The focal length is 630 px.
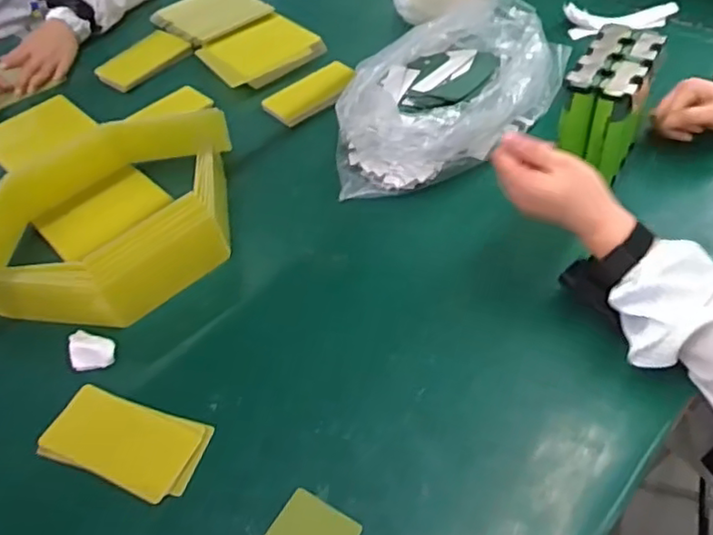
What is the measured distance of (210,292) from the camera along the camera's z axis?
680 millimetres

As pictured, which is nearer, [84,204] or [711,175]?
[711,175]

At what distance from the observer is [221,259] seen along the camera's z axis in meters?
0.702

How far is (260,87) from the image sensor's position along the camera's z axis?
36.21 inches

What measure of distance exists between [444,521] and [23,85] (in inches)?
34.30

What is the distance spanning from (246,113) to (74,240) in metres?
0.285

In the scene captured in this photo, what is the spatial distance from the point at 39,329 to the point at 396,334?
370 mm

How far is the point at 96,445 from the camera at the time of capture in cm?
55.8

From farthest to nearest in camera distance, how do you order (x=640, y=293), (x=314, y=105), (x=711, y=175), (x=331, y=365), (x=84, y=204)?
(x=314, y=105) > (x=84, y=204) > (x=711, y=175) > (x=331, y=365) > (x=640, y=293)

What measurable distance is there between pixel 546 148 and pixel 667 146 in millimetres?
301

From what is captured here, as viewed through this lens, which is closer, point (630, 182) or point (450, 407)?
point (450, 407)

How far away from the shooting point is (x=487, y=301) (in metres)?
0.661

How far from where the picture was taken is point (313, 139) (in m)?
0.849

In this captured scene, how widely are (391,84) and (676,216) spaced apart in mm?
385

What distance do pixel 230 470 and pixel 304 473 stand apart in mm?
65

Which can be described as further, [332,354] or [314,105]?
[314,105]

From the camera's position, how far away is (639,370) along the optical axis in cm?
54.7

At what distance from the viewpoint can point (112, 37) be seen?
1.044 metres

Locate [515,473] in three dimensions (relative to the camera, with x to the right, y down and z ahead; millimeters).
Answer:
(132, 171, 516)

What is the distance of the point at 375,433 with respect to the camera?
0.556 meters

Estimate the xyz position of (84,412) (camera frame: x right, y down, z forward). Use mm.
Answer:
(-250, 133, 581)

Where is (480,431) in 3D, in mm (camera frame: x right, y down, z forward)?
(108, 143, 544)

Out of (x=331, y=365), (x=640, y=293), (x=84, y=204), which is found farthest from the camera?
(x=84, y=204)
